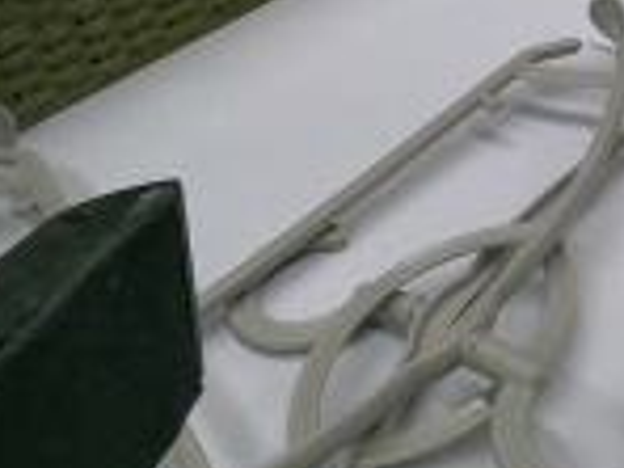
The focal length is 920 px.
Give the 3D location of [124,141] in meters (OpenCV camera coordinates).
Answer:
(-0.086, -0.045, 0.468)

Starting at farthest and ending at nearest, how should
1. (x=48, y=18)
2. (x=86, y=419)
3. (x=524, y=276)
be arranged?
(x=48, y=18)
(x=524, y=276)
(x=86, y=419)

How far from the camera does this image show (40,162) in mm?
454

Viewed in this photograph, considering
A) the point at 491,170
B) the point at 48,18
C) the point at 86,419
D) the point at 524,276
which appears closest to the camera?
the point at 86,419

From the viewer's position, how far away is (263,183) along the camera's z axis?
41.8 cm

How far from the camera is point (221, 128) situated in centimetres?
46.0

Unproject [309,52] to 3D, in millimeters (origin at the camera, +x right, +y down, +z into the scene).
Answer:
(0, -98, 501)

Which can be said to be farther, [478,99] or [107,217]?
[478,99]

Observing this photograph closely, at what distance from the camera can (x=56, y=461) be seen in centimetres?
7.6

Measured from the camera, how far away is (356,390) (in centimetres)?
31.7

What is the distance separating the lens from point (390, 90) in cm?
45.5

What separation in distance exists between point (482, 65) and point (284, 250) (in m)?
0.16

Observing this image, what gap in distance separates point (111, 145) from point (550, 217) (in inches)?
9.08

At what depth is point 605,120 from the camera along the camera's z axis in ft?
1.20

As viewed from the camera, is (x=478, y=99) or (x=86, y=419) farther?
(x=478, y=99)

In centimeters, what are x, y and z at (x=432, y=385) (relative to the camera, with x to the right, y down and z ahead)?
(4.1, 5.1, 31.0)

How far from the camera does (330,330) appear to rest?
13.01 inches

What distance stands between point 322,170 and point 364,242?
5.5cm

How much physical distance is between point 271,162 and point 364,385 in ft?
0.47

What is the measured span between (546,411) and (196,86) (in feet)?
0.91

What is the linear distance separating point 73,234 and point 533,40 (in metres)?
0.41

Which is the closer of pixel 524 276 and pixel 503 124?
pixel 524 276

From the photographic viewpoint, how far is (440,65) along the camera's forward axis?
464 mm
